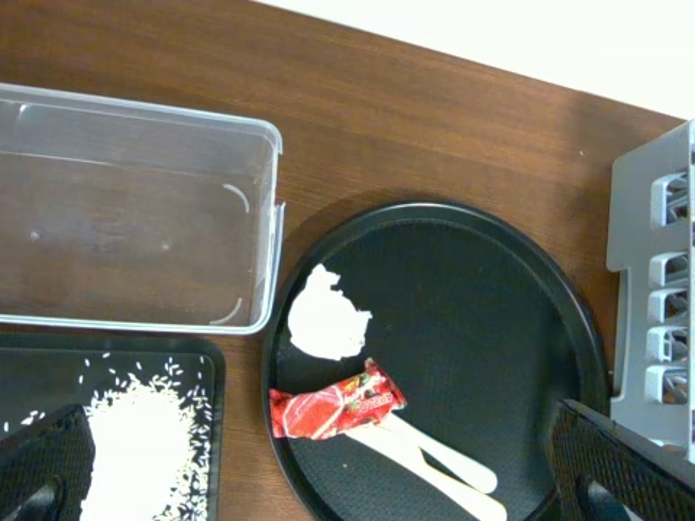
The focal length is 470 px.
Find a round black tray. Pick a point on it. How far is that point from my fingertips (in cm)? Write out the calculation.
Where the fingertips would meet: at (323, 427), depth ≈ 9.5 cm
Round black tray: at (482, 339), depth ≈ 50.2 cm
Forward = object depth - fingertip depth = 50.2 - 9.5 = 40.7 cm
Right of the fingertips ≈ 16.6 cm
Down from the fingertips ≈ 5.0 cm
Straight-line distance = sqrt(forward^2 + right^2 + down^2) = sqrt(40.7^2 + 16.6^2 + 5.0^2) = 44.2 cm
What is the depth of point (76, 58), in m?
0.500
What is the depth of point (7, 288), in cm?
42.0
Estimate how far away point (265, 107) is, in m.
0.531
